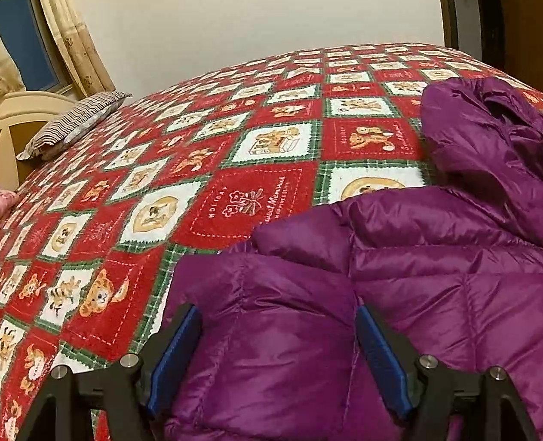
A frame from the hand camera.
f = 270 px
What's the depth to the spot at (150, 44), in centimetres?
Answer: 134 cm
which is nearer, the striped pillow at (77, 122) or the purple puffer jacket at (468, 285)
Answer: The purple puffer jacket
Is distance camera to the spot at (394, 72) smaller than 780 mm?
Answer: Yep
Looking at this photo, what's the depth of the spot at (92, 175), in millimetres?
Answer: 405 mm
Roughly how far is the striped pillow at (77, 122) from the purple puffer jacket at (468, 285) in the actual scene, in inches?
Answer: 53 in
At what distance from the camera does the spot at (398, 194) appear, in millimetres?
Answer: 142 mm
